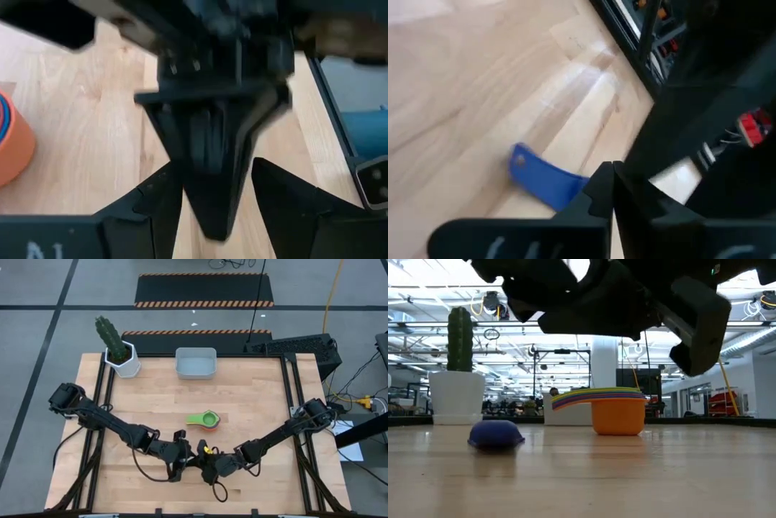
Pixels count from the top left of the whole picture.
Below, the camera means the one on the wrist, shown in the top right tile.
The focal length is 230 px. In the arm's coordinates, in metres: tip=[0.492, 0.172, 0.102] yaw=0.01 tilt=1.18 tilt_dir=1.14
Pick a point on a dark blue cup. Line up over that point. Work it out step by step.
Dark blue cup: at (540, 178)
Where the gripper would land: (610, 170)
Gap right in the image ≈ 0.022 m, ignoring height (the point only appears left of the landing spot because of the viewpoint)
Gap up in the image ≈ 0.032 m, ignoring height (the point only appears below the landing spot because of the viewpoint)
Image right, in the arm's axes = (cos(yaw), sin(yaw)) = (cos(0.01), sin(0.01)) = (1.000, 0.010)
Image up, in the arm's axes = (-sin(yaw), cos(yaw)) = (-0.010, 1.000)
Move = gap right × image right + gap up × image up = 0.022 × (1.000, 0.010) + 0.032 × (-0.010, 1.000) = (0.022, 0.032) m
Goal = tip + move = (0.492, 0.172) + (0.022, 0.032) = (0.514, 0.204) m
Length of the move = √(0.022² + 0.032²) = 0.039 m
Lined up before the move (within 0.02 m)? 0.039 ≥ 0.02, so no
